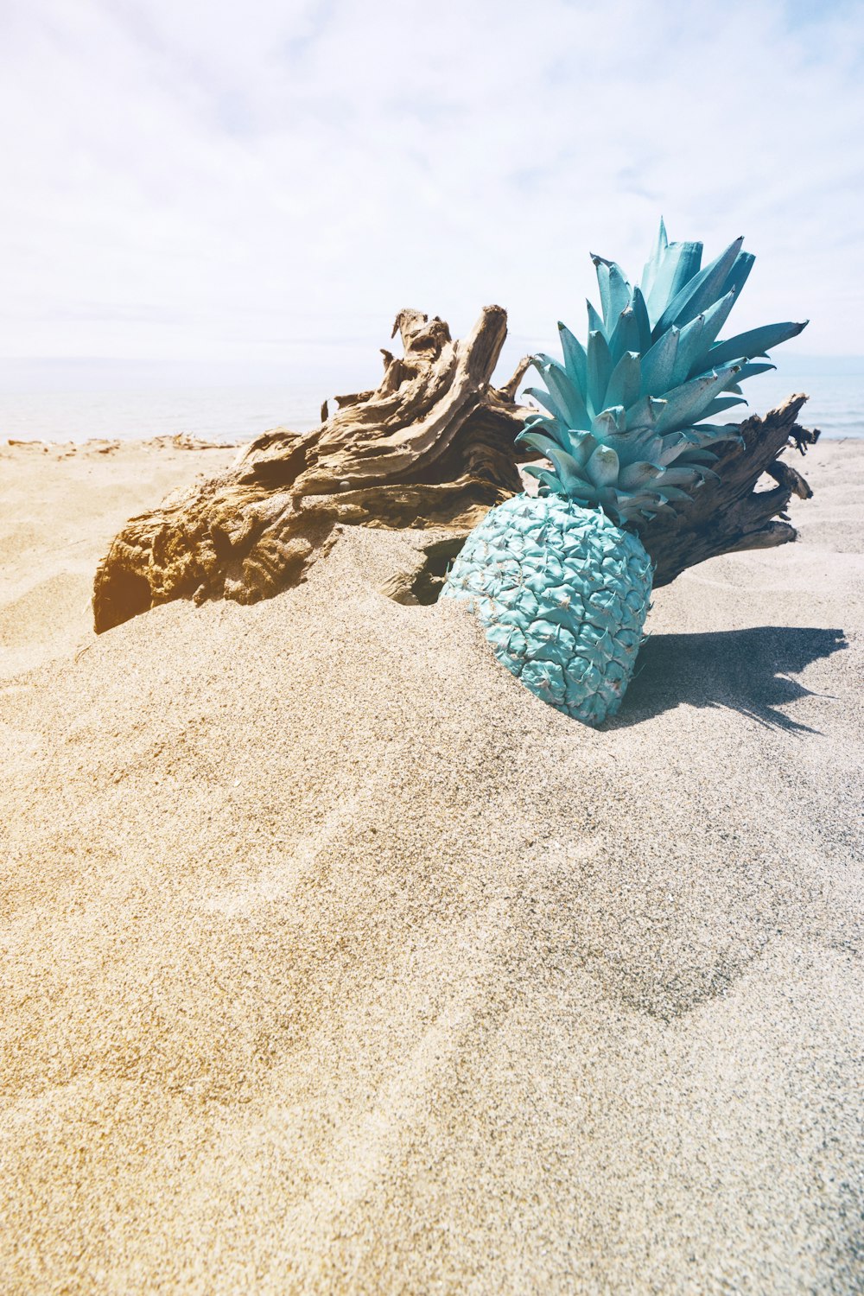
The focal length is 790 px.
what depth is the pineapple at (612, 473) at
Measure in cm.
Roughly 47.5cm from the viewpoint.
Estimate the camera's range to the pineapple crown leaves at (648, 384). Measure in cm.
46.0cm or so.
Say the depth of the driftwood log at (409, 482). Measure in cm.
I'd say 60.1cm.
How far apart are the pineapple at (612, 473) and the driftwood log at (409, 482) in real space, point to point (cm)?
That's roughly 17.9cm.
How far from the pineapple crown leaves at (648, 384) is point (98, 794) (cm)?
Around 37.7cm.
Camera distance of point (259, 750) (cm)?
I'd say 39.6cm.
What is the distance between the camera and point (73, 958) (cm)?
It's roughly 32.0cm from the lens.
